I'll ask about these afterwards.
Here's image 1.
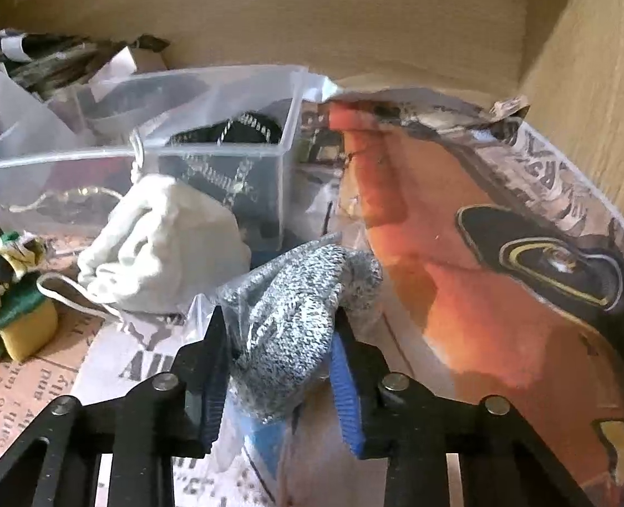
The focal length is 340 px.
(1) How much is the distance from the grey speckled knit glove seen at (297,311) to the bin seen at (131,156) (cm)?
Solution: 12.5 centimetres
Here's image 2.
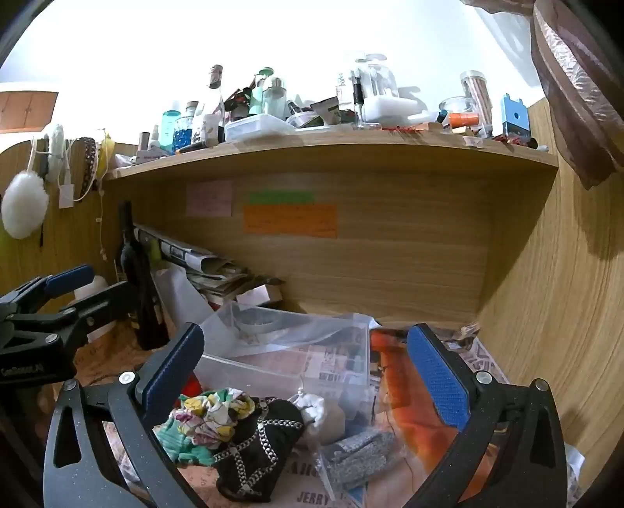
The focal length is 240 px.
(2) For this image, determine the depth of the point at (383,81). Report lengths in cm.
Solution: 34.0 centimetres
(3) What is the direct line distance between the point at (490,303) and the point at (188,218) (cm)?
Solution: 71.3 centimetres
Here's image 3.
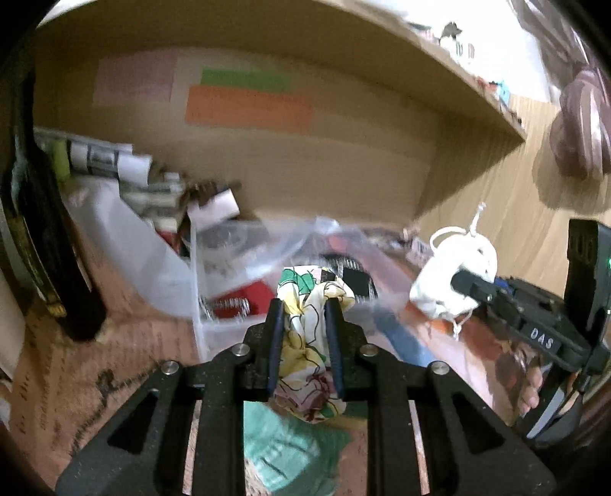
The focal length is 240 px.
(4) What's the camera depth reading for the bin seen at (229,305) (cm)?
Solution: 25.7 centimetres
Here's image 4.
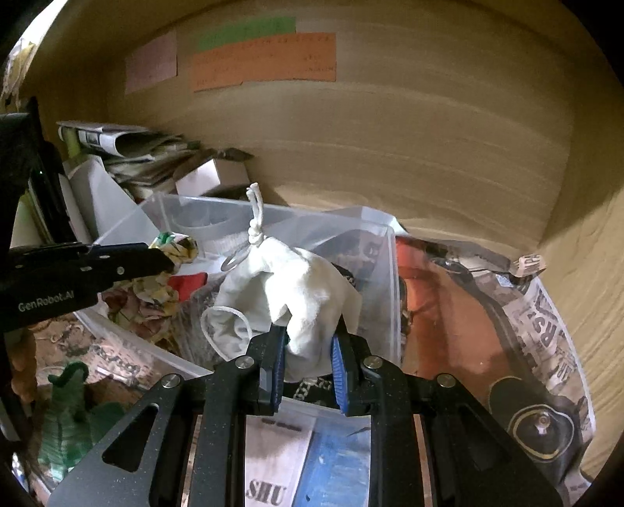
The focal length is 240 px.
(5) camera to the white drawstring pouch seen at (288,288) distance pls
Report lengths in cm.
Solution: 9.4 centimetres
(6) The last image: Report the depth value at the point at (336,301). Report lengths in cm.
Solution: 10.2 centimetres
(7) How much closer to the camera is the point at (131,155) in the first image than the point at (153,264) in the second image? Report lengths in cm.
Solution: 26.3 centimetres
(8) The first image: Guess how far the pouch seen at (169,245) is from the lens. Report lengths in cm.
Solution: 13.3 centimetres
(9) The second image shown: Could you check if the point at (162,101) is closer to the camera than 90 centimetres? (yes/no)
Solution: yes
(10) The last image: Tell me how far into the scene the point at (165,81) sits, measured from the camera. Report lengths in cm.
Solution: 25.4 centimetres
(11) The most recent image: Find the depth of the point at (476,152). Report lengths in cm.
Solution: 20.4 centimetres
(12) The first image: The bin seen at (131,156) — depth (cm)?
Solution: 15.8 centimetres
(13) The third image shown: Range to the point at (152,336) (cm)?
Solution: 20.6 centimetres
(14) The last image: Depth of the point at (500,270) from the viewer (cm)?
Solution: 25.6 centimetres
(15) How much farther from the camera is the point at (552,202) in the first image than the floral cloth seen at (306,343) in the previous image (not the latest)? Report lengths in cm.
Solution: 13.4 centimetres
